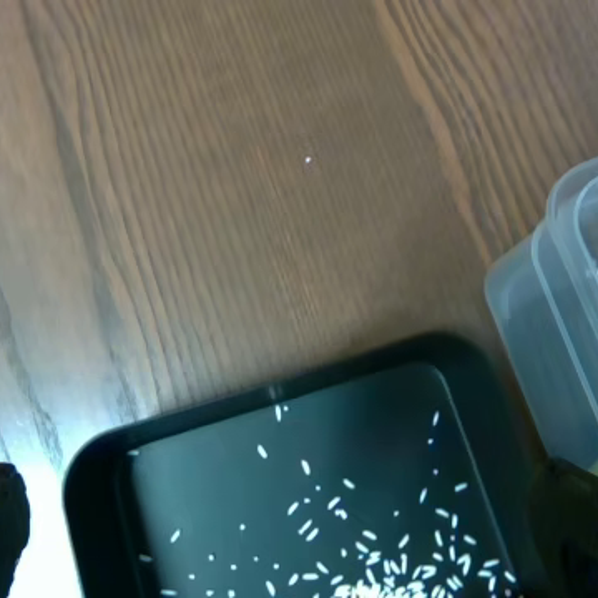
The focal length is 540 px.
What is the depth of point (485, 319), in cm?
27.3
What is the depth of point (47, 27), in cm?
30.4
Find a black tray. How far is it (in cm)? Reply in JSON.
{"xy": [175, 474], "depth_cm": 25.7}
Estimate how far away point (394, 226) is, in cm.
28.2
